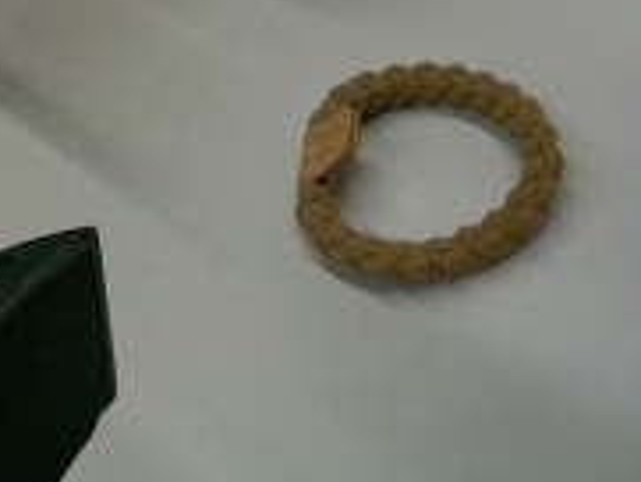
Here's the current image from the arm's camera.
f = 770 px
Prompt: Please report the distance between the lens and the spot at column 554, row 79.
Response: 167 mm

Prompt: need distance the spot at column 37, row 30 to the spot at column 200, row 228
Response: 102 mm

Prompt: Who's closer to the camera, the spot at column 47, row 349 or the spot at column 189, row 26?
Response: the spot at column 47, row 349

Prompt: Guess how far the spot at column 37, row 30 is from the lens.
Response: 232 mm

